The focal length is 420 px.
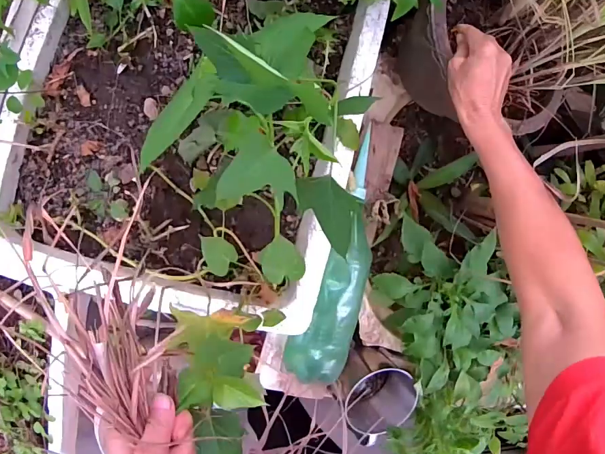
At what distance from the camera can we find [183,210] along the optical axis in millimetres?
518

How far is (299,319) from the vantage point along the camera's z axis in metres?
0.497

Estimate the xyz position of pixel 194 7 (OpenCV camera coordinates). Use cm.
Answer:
(-11.2, -22.0, 37.3)

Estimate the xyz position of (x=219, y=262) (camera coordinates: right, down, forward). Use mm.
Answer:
(-83, 35, 410)

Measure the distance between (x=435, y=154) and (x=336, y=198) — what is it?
51.4 cm

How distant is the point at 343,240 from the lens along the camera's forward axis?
0.334 m

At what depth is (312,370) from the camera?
0.607 meters

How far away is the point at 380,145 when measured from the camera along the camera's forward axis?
0.626 meters

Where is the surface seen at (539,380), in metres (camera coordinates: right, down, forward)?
(0.173, 0.116, 0.259)

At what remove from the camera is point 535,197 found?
0.319 meters

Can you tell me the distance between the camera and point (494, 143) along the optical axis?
1.158ft

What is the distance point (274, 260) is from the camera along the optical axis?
0.396 metres

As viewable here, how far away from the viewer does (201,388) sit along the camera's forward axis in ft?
1.019

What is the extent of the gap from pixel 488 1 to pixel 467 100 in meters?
0.290
